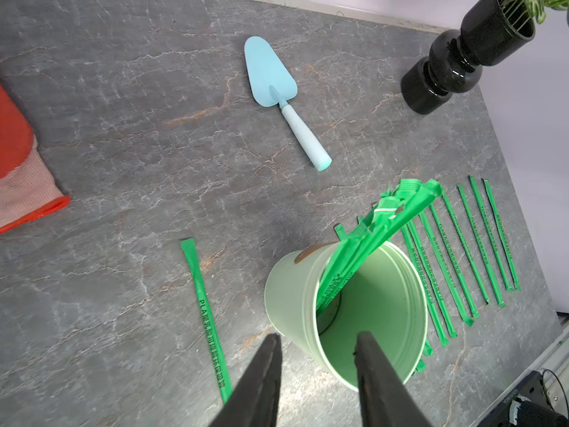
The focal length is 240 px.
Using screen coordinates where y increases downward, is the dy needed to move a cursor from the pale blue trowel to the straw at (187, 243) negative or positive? positive
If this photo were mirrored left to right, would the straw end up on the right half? yes
